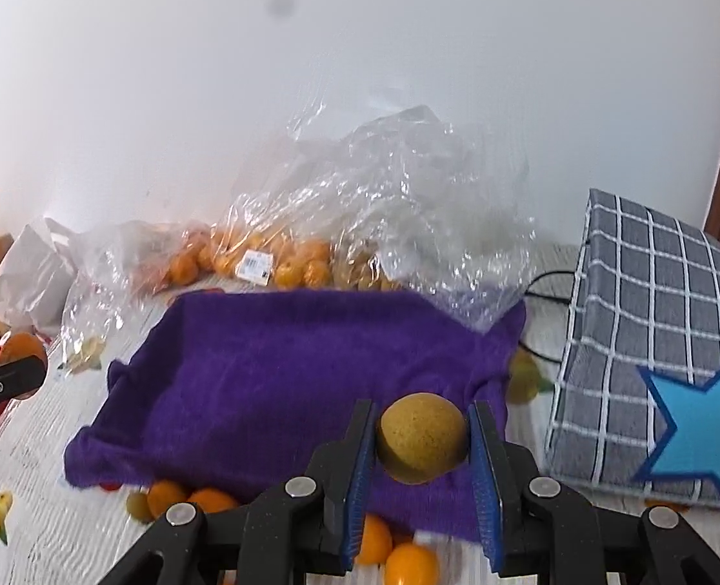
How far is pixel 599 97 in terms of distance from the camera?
0.379m

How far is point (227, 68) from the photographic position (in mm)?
446

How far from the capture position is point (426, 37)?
1.276ft

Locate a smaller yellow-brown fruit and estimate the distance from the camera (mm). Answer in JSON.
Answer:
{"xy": [422, 436], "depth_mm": 106}

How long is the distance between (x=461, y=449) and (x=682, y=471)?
8.38 inches

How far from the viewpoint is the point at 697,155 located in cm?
37.4

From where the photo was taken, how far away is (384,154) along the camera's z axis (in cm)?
43.8

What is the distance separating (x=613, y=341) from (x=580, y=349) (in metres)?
0.036

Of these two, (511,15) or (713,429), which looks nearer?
(713,429)

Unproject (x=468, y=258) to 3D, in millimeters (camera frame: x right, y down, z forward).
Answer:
(98, -32, 351)

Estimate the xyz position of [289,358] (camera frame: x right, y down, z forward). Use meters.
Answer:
(-0.067, 0.061, 0.365)

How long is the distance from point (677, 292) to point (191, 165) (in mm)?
633

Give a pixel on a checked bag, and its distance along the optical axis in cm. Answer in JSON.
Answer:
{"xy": [673, 324], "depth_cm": 27.8}

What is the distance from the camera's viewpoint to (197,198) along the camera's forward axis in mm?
565

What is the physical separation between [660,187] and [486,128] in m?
0.263

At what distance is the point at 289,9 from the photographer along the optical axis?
1.288ft

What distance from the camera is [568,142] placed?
42.3cm

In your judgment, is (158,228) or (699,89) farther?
(158,228)

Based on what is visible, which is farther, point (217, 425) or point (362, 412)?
point (217, 425)
